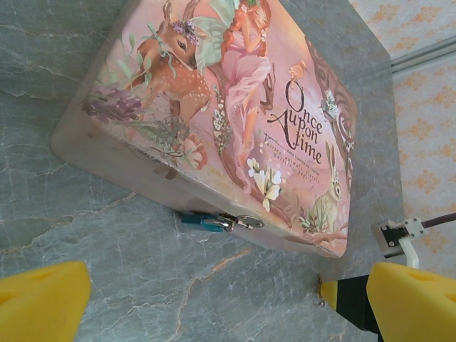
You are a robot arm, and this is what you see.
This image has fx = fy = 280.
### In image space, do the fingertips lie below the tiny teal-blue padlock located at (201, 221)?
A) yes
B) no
A

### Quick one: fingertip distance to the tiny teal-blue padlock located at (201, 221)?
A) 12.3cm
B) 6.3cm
A

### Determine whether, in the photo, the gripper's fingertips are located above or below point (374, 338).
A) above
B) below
A

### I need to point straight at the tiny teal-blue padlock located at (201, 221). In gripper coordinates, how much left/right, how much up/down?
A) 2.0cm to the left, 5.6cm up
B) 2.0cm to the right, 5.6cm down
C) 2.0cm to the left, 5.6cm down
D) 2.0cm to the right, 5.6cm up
C

